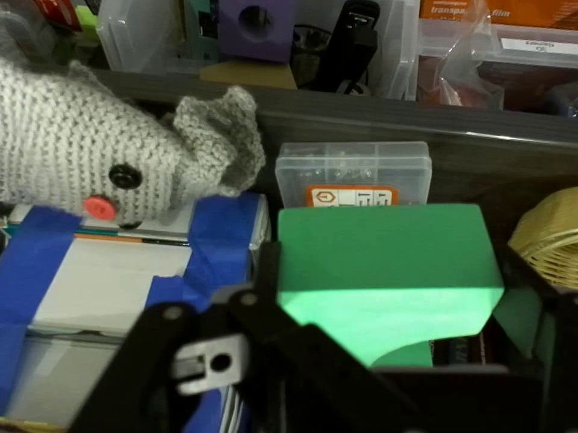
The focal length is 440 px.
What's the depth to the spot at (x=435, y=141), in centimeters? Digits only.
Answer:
27.8
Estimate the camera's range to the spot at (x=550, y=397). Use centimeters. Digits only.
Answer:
7.5
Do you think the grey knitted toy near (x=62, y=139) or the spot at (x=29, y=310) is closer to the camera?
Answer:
grey knitted toy near (x=62, y=139)
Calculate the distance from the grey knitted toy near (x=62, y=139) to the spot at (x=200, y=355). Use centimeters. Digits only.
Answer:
17.9
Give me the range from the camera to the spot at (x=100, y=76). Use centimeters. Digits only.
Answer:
29.1
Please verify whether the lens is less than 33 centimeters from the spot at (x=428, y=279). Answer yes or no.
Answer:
yes
